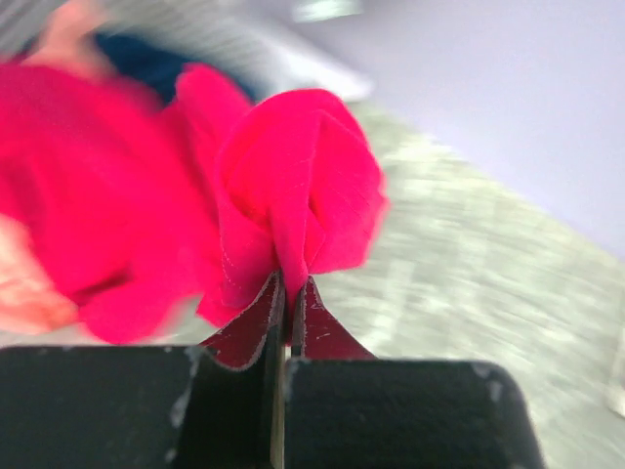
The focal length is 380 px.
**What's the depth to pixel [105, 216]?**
about 12.2 inches

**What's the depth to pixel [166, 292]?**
about 12.5 inches

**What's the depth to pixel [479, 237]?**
about 20.6 inches

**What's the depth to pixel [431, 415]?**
about 1.2 inches

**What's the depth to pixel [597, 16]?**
about 11.8 inches

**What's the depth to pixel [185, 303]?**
about 15.7 inches

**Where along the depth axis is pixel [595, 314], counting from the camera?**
about 22.5 inches

